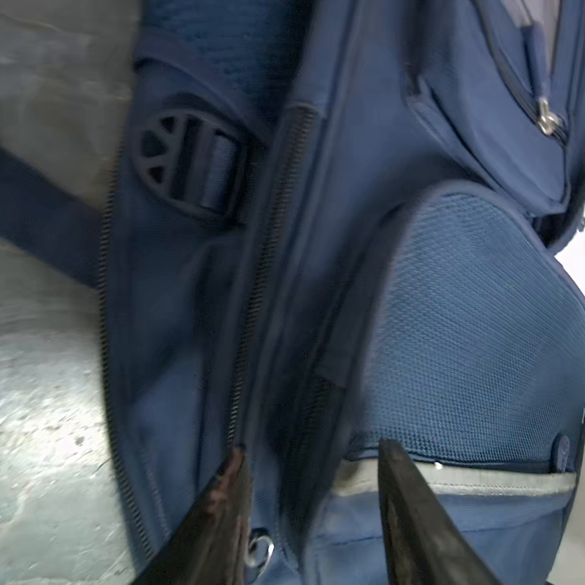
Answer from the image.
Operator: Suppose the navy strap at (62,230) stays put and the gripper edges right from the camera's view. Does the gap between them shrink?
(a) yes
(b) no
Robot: b
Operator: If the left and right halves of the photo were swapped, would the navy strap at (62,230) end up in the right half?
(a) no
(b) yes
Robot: b
